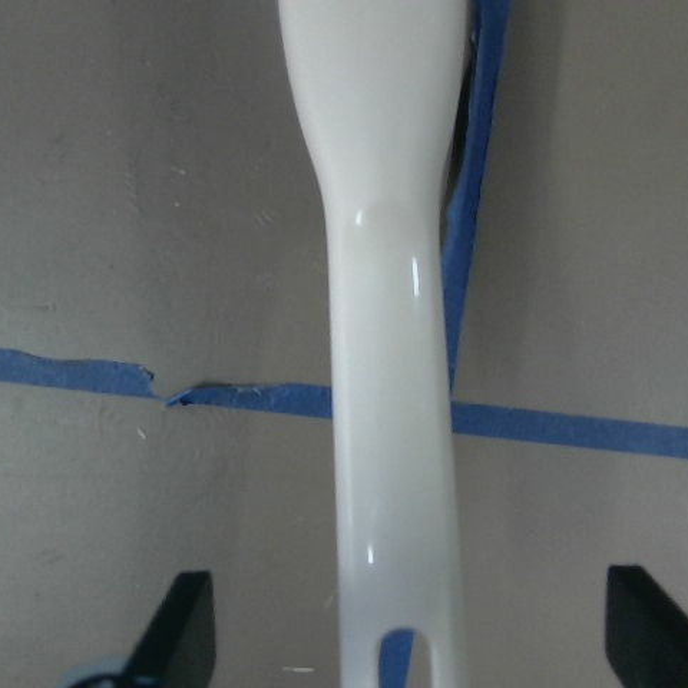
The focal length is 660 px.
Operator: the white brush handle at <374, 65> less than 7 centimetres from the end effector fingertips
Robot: No
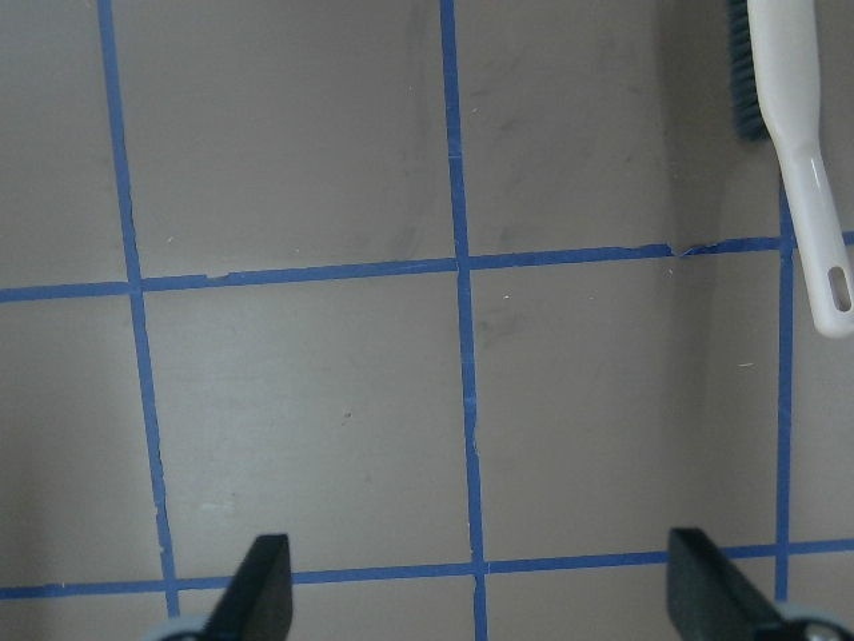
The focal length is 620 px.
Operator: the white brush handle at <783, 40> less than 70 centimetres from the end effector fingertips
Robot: Yes
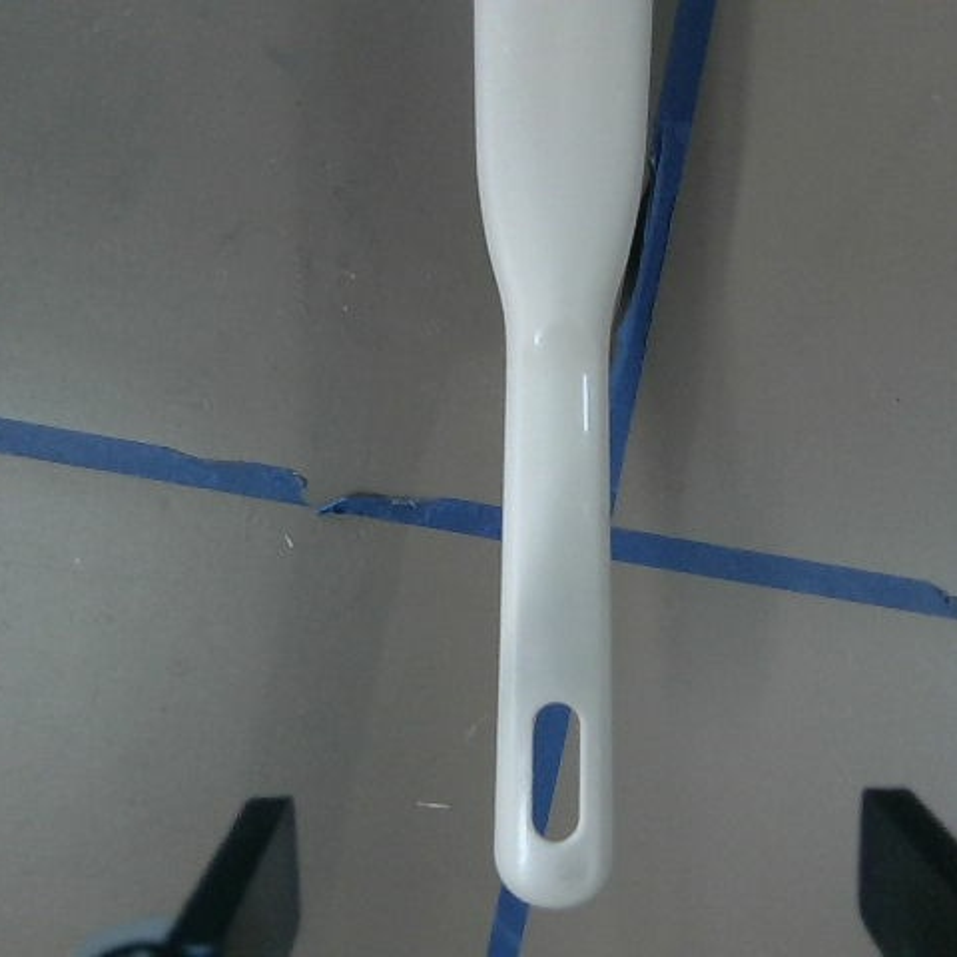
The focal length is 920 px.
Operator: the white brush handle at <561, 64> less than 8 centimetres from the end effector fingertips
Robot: No
